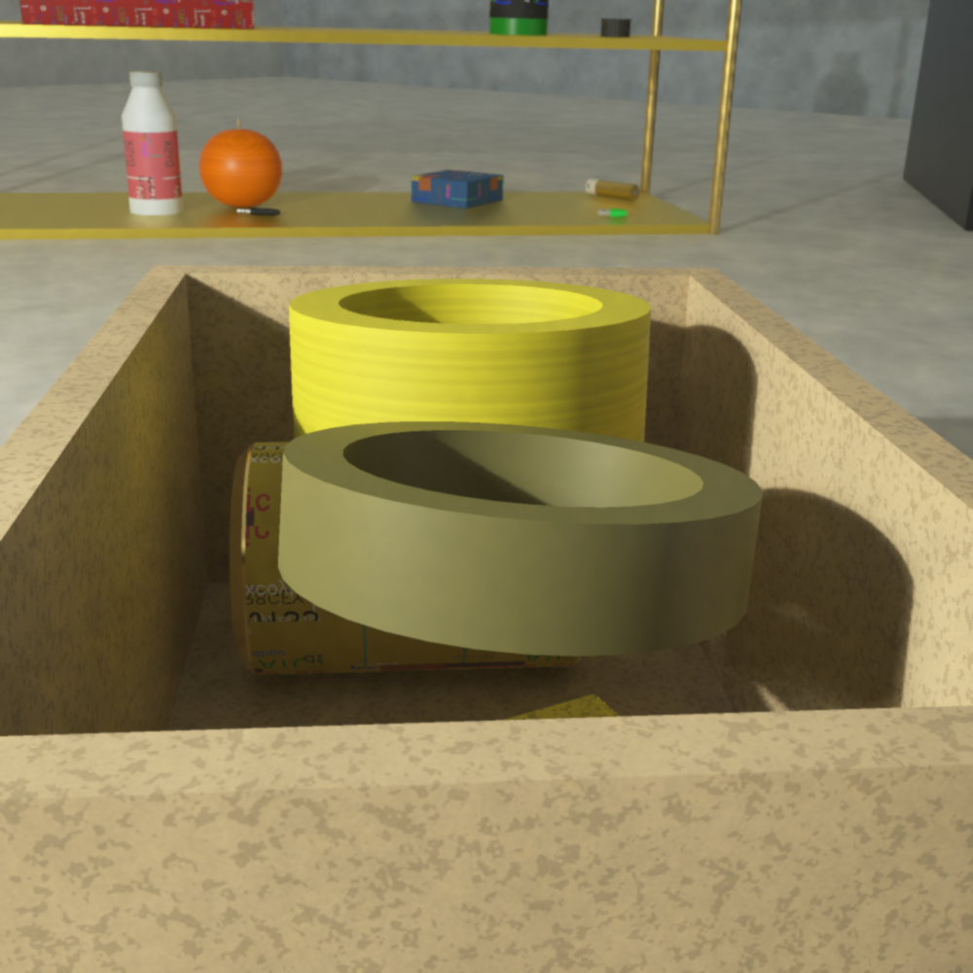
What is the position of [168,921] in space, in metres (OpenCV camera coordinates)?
(-0.038, 0.053, 0.142)

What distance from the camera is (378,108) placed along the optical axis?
8.530ft

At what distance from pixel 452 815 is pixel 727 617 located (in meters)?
0.100

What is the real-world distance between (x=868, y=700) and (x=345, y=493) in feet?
0.441

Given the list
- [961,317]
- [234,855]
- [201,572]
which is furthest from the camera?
[961,317]

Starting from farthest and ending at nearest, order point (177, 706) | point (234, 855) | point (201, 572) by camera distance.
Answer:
point (201, 572), point (177, 706), point (234, 855)

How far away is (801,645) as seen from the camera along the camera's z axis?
30.9 centimetres

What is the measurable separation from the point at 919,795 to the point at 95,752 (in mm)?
101

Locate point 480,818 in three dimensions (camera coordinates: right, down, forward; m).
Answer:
(-0.001, 0.040, 0.140)

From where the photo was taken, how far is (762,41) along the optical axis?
2.818m

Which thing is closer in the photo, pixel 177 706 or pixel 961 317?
pixel 177 706

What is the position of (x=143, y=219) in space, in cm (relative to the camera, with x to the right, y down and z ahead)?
(-33.4, -26.0, 113.8)

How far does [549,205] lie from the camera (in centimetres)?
128.1

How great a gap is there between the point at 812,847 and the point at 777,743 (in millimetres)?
14

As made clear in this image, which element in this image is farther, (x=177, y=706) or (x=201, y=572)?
(x=201, y=572)

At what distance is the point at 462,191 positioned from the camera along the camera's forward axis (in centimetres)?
124.3

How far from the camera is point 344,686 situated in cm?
37.5

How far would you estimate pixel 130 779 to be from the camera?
0.137 meters

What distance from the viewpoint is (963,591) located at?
8.78 inches

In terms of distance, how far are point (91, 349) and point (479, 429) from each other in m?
0.106

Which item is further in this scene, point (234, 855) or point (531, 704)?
point (531, 704)

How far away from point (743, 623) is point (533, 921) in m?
0.222

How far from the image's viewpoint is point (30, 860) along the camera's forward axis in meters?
0.136
